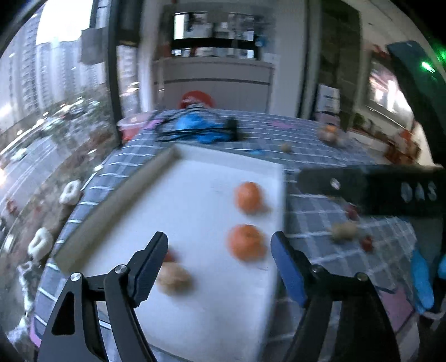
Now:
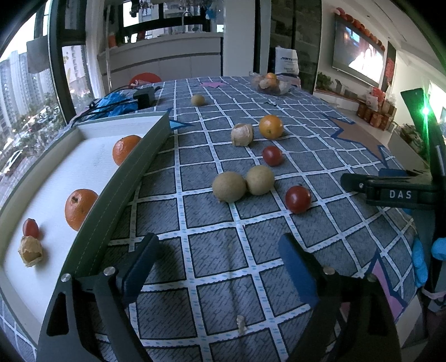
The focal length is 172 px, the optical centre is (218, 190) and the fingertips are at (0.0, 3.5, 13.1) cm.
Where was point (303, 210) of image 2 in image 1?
[371, 249]
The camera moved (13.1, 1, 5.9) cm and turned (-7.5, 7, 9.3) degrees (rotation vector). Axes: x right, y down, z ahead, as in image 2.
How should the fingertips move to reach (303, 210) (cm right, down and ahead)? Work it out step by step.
In image 1: (371, 249)
Lens distortion: too large to triangulate
Depth ≈ 12.8 cm
Right of the camera ≈ 7.0 cm
Down from the camera ≈ 1.6 cm
Offset = (right, down, depth) - fingertips = (7.0, 1.6, 12.8) - (0.0, 3.5, 13.1) = (7.0, -1.9, -0.3) cm
Is that point where the fingertips would close? no
